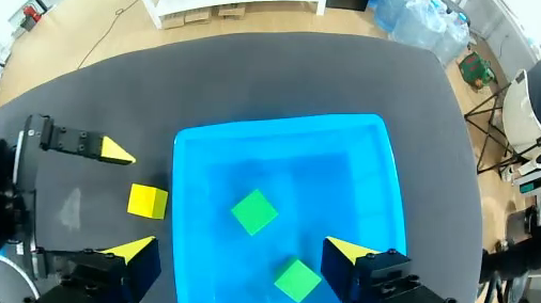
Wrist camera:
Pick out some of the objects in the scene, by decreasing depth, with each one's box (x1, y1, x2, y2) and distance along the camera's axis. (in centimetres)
yellow cube: [127, 184, 168, 220]; 20.1 cm
green cube: [232, 189, 278, 236]; 18.3 cm
green cube: [275, 259, 321, 303]; 16.4 cm

